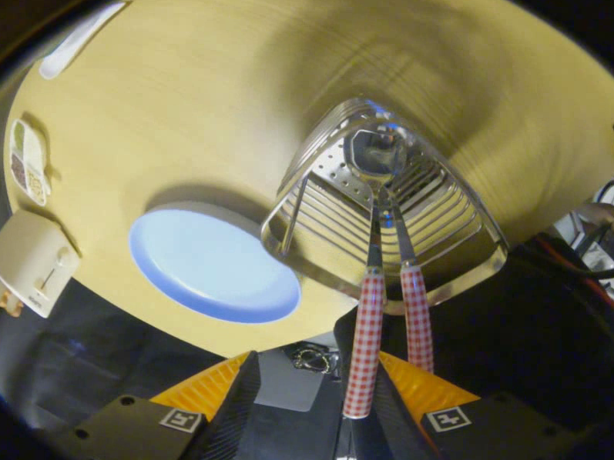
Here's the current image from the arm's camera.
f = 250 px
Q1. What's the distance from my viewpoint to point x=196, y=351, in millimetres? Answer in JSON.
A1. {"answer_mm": 763}

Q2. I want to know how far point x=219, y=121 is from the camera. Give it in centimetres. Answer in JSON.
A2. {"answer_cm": 16.8}

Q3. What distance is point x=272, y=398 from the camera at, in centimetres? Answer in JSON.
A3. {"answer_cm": 73.9}

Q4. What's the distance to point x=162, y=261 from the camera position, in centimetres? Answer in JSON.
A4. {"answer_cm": 28.2}

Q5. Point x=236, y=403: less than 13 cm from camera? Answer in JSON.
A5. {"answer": true}

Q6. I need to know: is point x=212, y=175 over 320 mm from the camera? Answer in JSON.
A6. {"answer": false}

